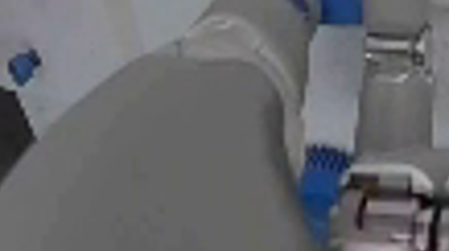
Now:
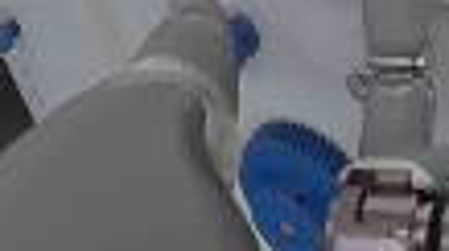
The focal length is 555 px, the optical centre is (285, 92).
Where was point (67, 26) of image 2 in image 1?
[91, 54]
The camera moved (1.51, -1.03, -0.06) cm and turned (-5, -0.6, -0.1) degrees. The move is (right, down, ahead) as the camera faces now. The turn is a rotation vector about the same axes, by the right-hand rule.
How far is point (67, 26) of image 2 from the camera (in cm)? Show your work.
Match in image 1: (91, 54)
Lens distortion: too large to triangulate
Estimated depth: about 24.1 cm
